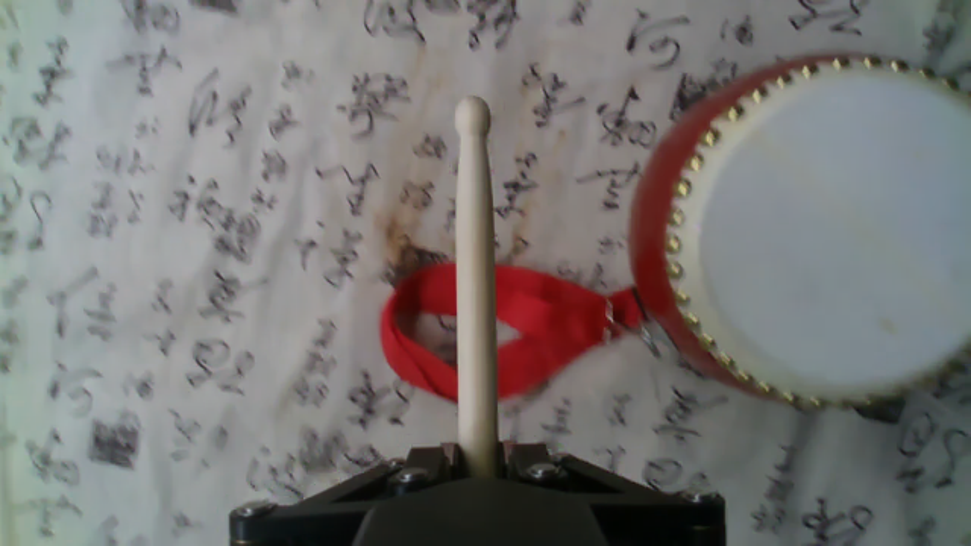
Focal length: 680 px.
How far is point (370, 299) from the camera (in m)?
0.440
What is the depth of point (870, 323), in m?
0.313
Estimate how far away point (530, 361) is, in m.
0.429
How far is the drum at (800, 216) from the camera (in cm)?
31.5
